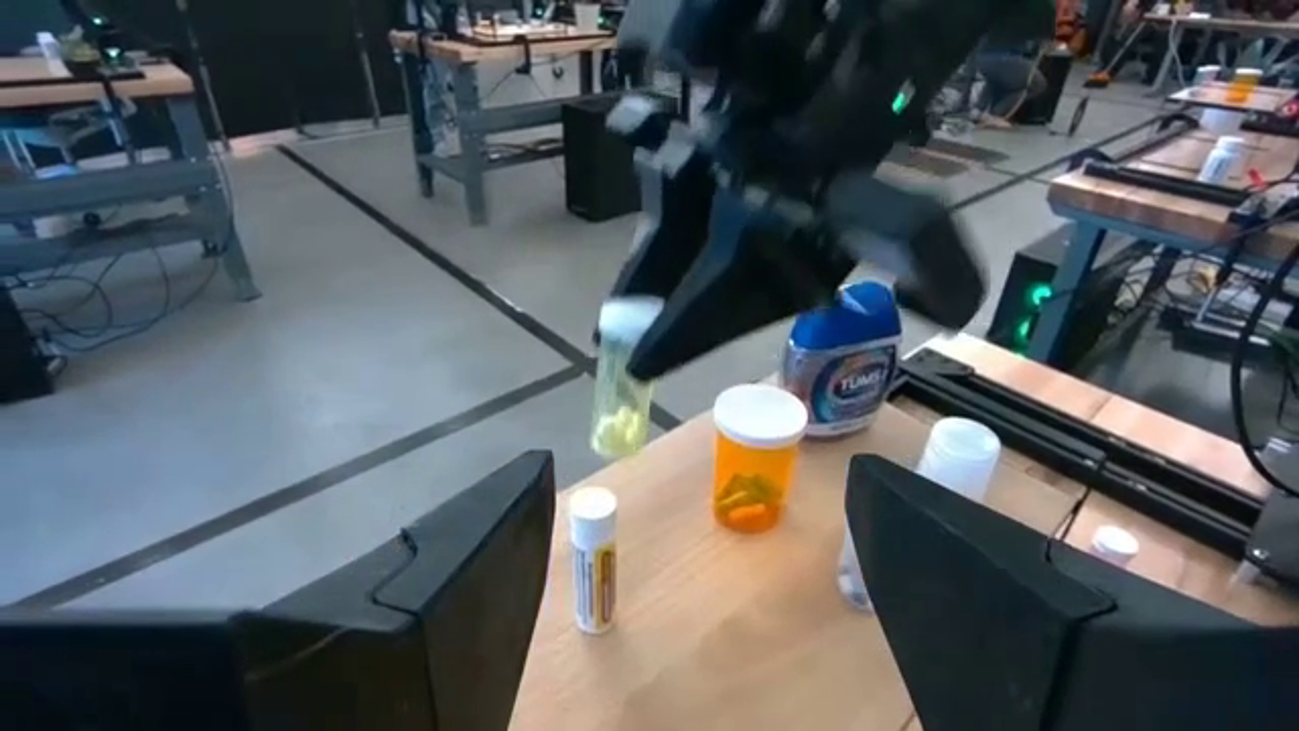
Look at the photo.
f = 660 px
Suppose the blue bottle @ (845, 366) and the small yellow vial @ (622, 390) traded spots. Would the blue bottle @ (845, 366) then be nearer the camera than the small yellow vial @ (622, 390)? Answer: yes
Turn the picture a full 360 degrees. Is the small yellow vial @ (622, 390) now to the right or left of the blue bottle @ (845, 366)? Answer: left
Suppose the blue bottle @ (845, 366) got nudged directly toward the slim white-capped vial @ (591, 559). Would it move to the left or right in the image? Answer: left
